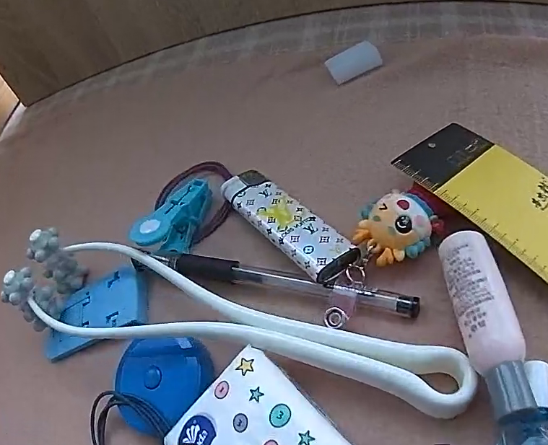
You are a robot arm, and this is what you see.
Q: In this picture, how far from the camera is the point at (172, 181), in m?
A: 0.257
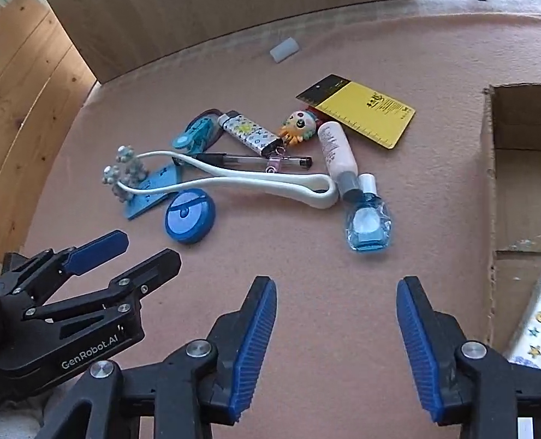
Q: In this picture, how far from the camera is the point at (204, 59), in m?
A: 0.412
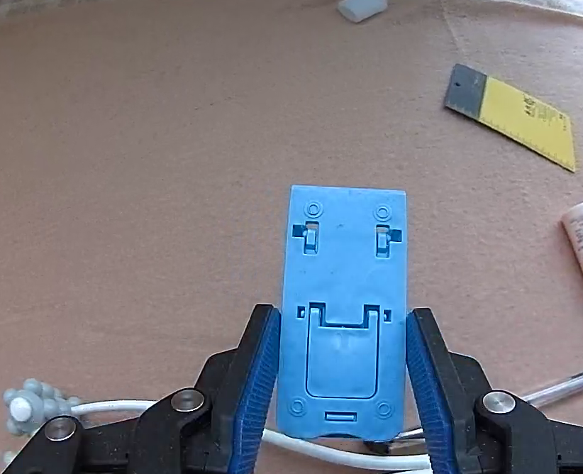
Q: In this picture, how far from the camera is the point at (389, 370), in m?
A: 0.119
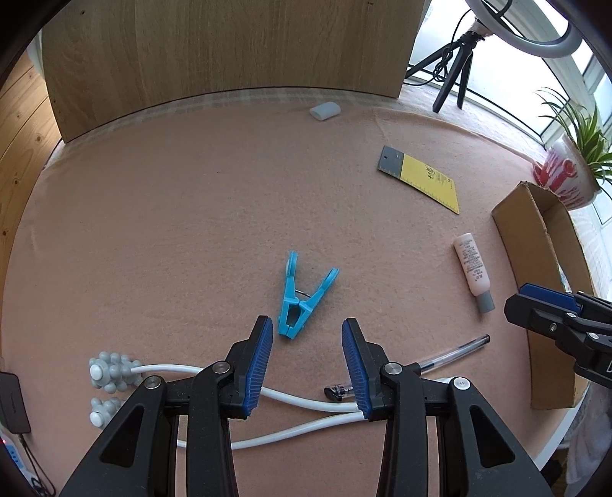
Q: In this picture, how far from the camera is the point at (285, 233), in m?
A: 0.173
